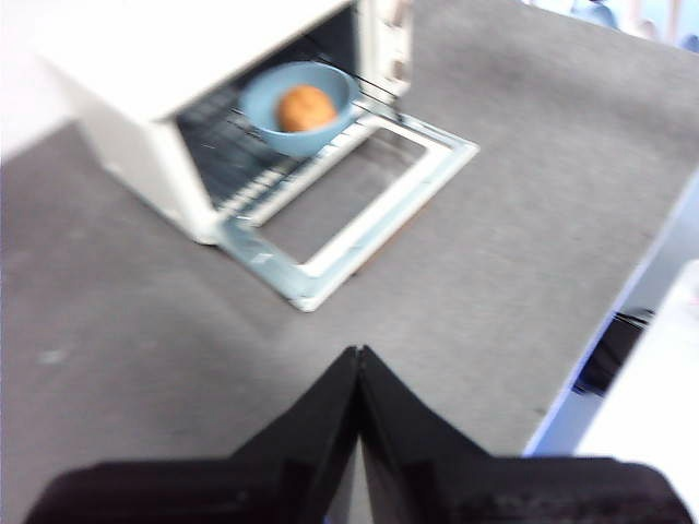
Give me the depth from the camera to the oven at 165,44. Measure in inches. Its depth is about 18.5 in.
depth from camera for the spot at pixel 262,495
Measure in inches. Maybe 2.1 in.
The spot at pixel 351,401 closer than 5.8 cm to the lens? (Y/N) N
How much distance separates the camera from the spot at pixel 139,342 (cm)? I'd estimate 51.8 cm.
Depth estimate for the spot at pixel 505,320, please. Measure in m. About 0.504 m.
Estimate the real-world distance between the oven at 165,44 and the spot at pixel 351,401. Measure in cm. Around 47.0 cm, point to point.
